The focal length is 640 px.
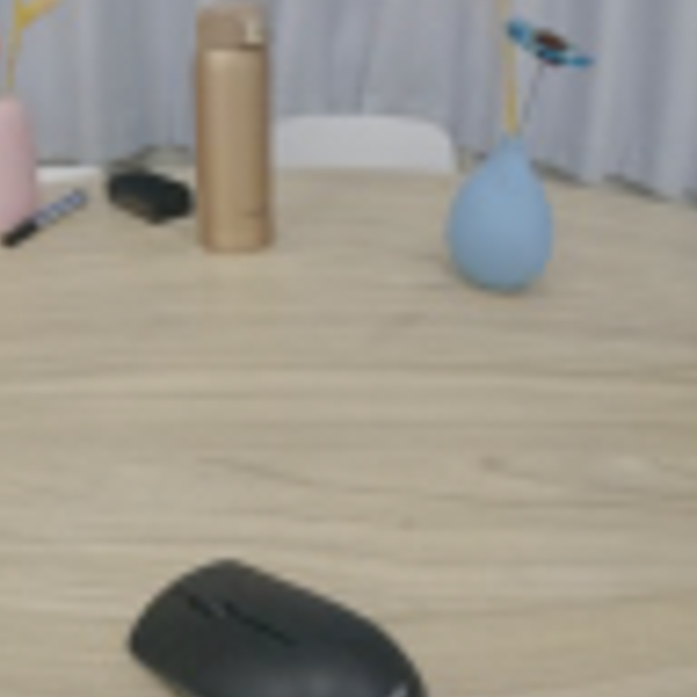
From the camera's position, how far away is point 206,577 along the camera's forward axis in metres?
0.217

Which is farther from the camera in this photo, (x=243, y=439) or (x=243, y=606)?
(x=243, y=439)

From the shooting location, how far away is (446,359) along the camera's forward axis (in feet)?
1.355

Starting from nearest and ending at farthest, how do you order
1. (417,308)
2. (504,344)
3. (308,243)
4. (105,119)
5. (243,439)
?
(243,439) → (504,344) → (417,308) → (308,243) → (105,119)

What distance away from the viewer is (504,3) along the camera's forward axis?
41.26 inches

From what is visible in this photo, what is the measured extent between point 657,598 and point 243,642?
7.45 inches

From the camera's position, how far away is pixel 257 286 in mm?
488

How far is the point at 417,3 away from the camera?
3.488 feet

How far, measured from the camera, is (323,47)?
1100mm

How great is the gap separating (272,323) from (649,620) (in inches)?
11.89

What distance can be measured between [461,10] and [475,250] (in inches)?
33.98

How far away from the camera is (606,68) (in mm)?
1097

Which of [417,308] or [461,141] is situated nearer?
[417,308]

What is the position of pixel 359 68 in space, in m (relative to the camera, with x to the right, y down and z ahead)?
(0.027, -0.549, 1.149)

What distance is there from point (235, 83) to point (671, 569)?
446mm

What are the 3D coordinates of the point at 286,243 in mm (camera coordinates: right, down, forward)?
(-54, -97, 572)

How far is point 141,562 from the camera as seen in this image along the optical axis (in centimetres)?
24.6

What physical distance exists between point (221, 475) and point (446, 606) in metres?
0.125

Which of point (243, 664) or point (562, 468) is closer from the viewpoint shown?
point (243, 664)

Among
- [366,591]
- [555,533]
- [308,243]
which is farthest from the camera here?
[308,243]

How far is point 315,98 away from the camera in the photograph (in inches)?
44.96

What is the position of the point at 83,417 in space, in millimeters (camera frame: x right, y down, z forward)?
(-147, 34, 331)

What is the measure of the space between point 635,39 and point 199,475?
1296 millimetres
